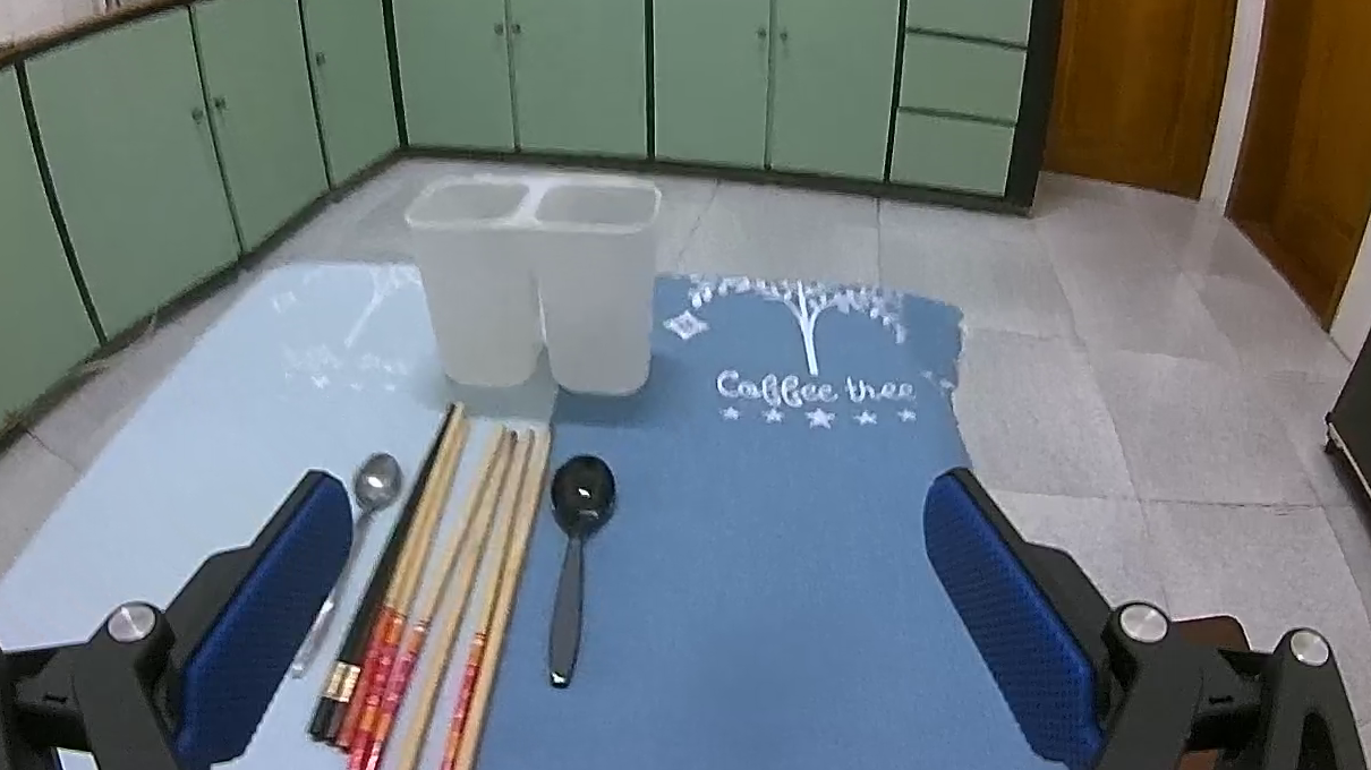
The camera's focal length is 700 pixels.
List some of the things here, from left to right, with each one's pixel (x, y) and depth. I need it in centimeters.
1. wooden chopstick: [343, 676], 25.5 cm
2. silver metal spoon: [377, 482], 36.6 cm
3. black spoon: [582, 489], 35.5 cm

